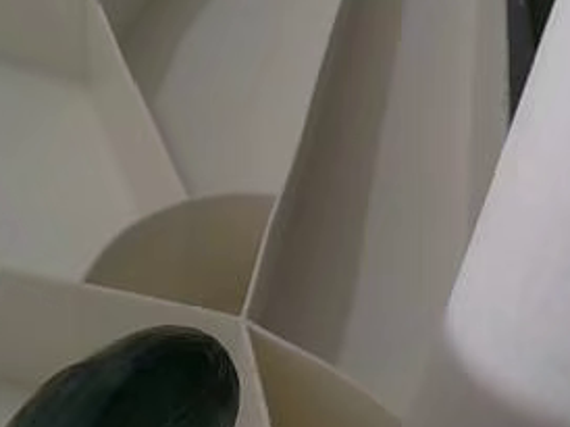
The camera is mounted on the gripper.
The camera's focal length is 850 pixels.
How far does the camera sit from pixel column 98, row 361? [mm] 83
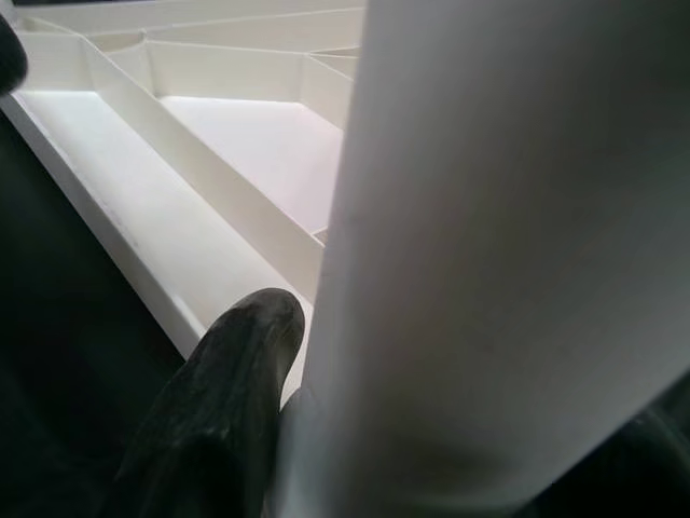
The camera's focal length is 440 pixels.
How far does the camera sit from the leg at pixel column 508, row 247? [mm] 51
